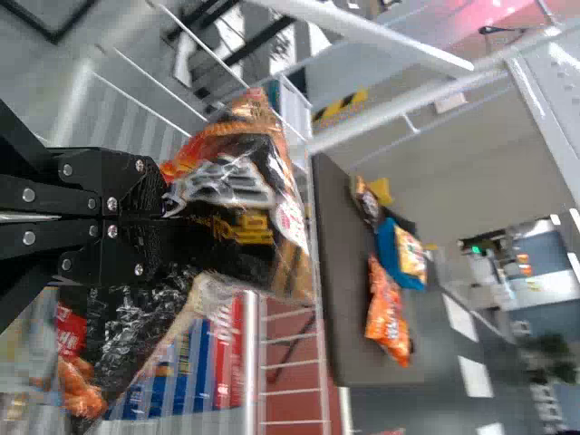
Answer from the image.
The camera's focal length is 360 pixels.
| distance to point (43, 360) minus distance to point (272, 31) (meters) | -1.48 |
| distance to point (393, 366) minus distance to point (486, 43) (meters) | -0.40 |
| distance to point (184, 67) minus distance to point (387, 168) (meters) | 0.33 |
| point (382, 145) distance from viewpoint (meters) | 1.58 |
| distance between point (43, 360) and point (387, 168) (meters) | 1.46 |
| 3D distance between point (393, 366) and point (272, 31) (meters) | 1.68 |
